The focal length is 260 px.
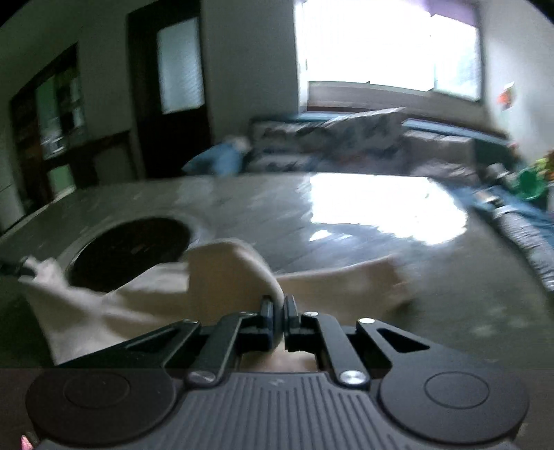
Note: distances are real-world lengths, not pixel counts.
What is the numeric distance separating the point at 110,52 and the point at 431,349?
3.064 meters

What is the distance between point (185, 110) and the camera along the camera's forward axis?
2.152 m

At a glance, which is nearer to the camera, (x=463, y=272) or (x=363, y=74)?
(x=463, y=272)

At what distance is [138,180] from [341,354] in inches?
111.05

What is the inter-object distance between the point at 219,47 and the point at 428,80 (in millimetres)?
2107

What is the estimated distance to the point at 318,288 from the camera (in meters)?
0.215

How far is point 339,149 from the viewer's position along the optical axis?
167.9 cm

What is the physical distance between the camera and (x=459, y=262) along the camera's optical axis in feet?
0.914

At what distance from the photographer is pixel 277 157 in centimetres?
169.9

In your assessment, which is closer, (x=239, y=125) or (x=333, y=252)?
(x=333, y=252)

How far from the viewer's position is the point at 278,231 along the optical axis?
381 mm

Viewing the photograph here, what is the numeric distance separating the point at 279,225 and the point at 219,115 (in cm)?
193.7

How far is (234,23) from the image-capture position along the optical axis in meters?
1.502

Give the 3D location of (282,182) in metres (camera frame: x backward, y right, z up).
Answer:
(-0.567, 0.009, 0.130)

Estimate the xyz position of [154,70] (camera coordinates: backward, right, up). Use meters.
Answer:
(-1.991, -1.263, 1.744)

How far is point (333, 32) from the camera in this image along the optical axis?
76.75 inches

